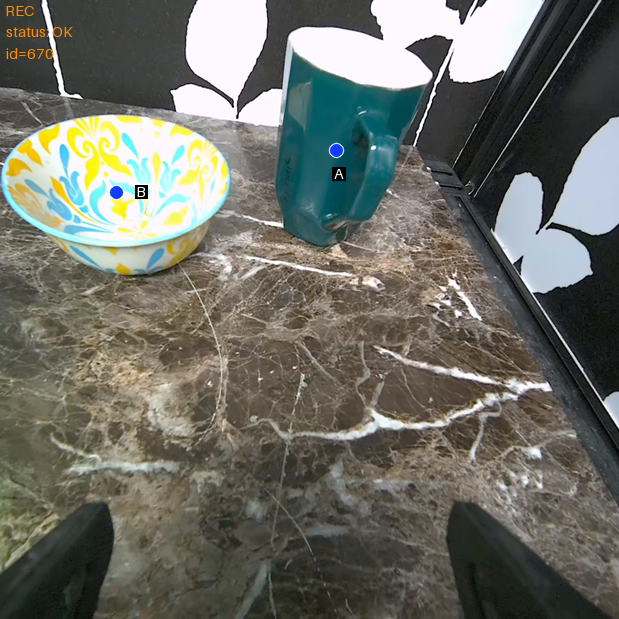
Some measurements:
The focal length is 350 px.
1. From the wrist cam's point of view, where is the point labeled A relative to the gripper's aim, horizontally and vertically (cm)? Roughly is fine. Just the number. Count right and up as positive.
[+3, +8]
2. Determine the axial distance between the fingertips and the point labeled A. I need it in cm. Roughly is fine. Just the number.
16
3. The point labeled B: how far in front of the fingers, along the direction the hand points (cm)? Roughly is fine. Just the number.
19
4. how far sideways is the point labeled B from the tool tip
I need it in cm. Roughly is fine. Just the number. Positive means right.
-11
